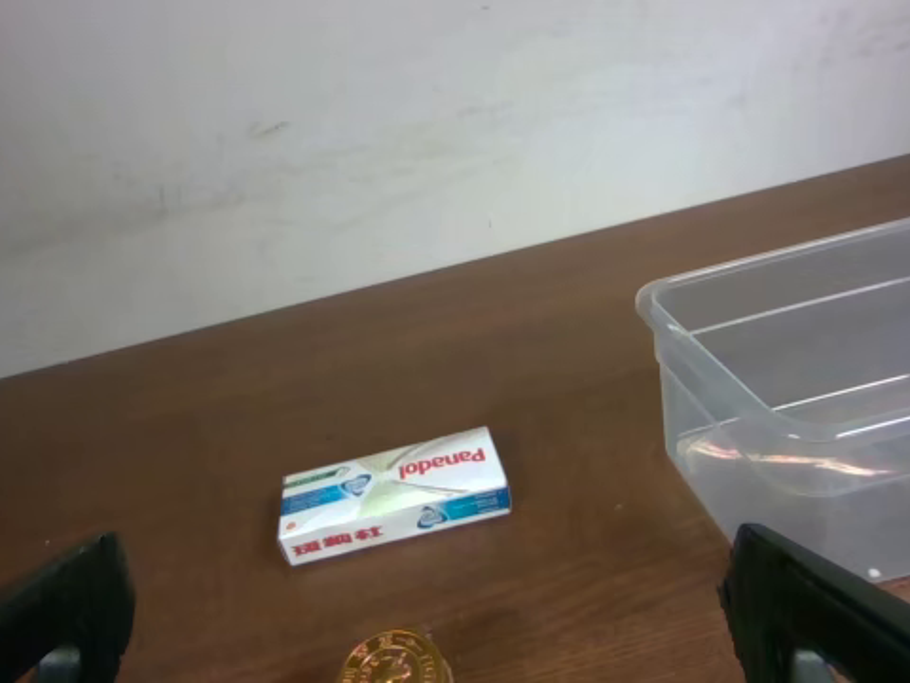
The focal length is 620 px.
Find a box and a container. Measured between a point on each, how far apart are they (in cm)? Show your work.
Box: pixel (408, 492), depth ≈ 32.7 cm
Container: pixel (846, 344), depth ≈ 33.2 cm
Offset in the image plane ≈ 25.0 cm
Depth offset = 33.2 − 32.7 = 0.5 cm
Total distance = √(offset in the image plane² + depth offset²) = √(25.0² + 0.5²) = 25.0 cm
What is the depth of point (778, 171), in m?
0.64
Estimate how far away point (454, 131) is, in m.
0.58
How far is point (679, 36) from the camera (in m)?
0.57
